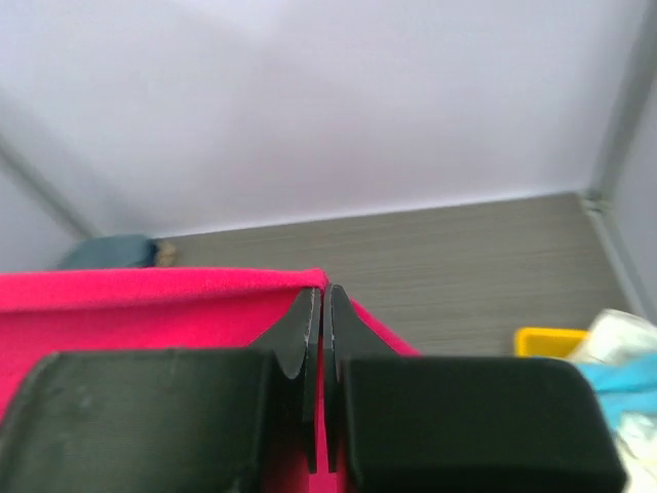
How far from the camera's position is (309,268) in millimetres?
825

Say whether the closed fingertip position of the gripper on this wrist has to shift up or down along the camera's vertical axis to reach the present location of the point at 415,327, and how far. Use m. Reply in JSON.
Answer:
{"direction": "down", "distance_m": 0.119}

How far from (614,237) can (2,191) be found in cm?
119.5

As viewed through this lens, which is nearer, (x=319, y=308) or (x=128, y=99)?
(x=319, y=308)

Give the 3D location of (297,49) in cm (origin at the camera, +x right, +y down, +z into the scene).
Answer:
(-5.2, -31.0, 63.3)

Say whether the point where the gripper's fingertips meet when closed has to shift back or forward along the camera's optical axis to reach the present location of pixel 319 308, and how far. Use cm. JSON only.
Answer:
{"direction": "back", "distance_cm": 3.2}

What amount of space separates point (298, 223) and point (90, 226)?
563mm

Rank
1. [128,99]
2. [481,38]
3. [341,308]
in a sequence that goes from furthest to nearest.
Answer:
[128,99]
[481,38]
[341,308]

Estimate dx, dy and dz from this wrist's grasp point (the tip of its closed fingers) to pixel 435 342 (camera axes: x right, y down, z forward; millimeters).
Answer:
(175, 139, 503)

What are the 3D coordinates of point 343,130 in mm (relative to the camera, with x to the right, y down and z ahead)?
(25, -212, 740)

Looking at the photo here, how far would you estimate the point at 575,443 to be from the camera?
3.0 cm

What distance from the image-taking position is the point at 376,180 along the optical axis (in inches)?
32.34

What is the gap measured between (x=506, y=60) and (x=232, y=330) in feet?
2.047

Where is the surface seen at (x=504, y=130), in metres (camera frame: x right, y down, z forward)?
(0.307, -0.202, 0.702)

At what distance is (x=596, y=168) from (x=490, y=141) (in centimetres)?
21.3

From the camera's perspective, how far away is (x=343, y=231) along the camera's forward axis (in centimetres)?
86.8

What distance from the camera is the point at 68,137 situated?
82.1cm

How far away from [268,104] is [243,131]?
0.275ft

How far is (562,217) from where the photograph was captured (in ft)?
2.451

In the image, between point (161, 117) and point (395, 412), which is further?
point (161, 117)

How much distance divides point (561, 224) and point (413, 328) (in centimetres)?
34.2

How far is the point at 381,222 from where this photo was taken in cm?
85.7

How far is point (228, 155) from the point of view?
2.668ft

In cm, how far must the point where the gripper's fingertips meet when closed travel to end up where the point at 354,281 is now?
62.7

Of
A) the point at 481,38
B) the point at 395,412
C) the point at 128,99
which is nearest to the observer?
the point at 395,412

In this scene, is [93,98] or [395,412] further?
[93,98]

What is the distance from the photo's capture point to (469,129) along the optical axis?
2.329 ft
